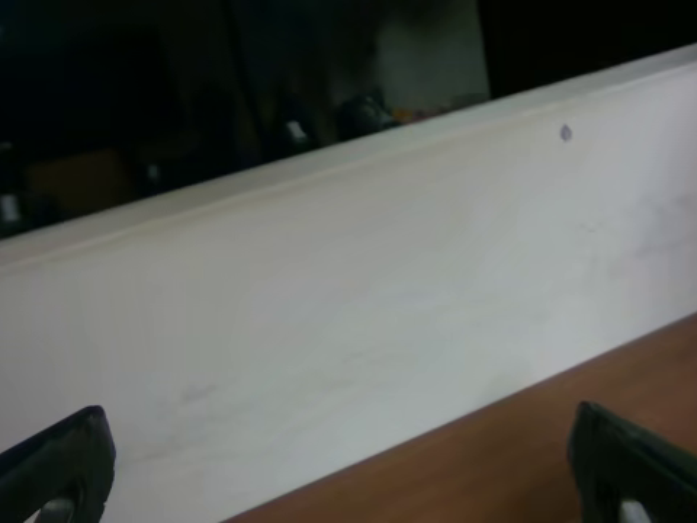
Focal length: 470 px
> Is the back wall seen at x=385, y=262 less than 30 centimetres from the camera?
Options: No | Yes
No
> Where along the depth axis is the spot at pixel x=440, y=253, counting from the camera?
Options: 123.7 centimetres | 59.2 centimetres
59.2 centimetres
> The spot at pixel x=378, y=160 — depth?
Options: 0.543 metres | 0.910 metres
0.543 metres
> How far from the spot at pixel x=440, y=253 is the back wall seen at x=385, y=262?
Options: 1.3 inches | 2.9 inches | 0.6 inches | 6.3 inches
2.9 inches
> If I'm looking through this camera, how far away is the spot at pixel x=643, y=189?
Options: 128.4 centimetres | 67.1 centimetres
67.1 centimetres
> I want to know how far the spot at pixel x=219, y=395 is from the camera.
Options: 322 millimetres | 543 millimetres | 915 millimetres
543 millimetres
